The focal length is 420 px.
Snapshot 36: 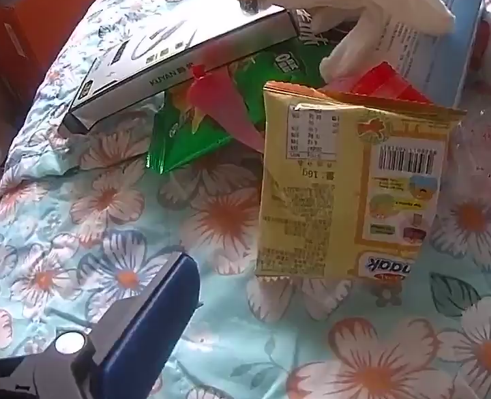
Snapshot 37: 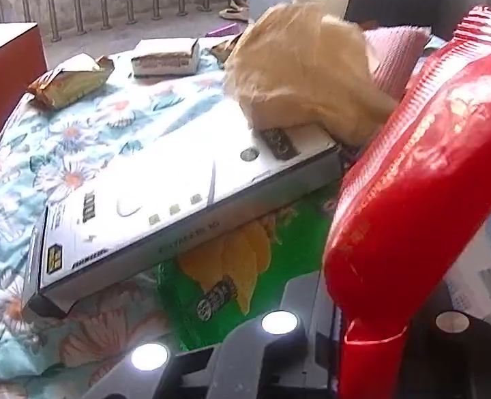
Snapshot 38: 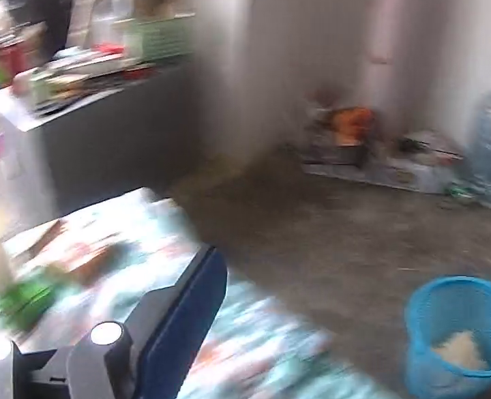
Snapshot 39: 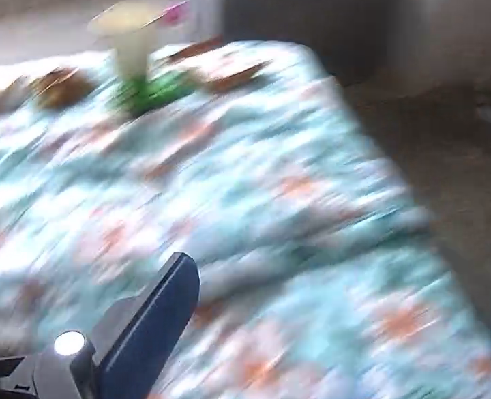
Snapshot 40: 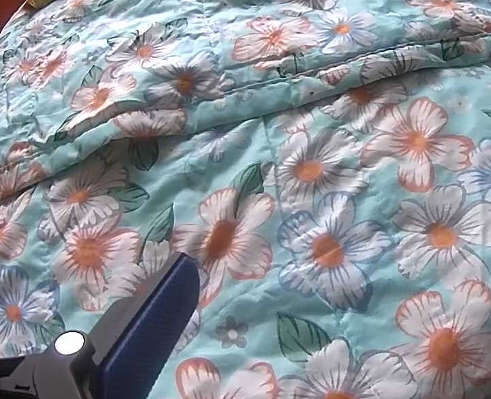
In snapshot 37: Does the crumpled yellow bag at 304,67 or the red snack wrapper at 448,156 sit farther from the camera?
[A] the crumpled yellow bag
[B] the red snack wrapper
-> A
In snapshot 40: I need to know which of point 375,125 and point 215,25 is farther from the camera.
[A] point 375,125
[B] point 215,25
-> B
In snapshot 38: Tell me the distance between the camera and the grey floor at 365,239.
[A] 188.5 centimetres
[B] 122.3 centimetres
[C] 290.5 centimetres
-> B
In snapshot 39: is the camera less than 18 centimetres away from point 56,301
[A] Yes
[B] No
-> B
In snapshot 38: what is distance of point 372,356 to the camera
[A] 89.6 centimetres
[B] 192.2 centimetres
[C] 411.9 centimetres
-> A
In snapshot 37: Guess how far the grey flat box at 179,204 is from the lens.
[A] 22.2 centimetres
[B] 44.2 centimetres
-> A
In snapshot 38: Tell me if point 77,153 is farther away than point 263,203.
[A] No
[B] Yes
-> A
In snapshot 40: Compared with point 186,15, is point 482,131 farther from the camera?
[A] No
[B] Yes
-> A
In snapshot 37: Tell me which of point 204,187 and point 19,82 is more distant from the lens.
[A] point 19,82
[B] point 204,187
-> A
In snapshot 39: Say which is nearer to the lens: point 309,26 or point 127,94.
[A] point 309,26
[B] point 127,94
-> B
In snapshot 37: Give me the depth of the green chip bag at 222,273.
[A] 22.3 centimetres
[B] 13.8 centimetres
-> A
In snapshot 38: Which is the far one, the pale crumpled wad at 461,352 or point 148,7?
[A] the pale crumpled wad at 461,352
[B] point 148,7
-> B
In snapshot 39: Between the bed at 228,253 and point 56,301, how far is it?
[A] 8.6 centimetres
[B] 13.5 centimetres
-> B
